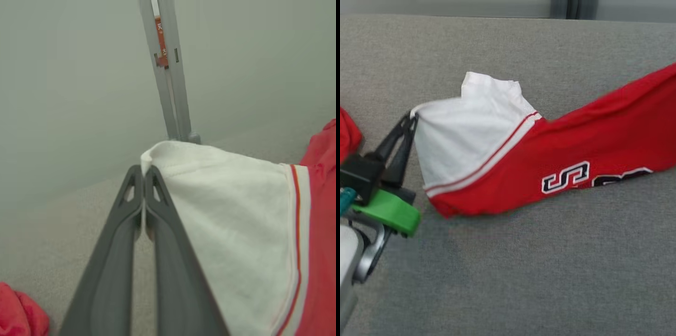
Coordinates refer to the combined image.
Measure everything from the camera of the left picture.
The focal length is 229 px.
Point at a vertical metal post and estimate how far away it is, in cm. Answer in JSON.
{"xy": [169, 70], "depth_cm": 63.3}
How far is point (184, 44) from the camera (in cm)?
60.1
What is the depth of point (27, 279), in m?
0.28
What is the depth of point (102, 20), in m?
0.54
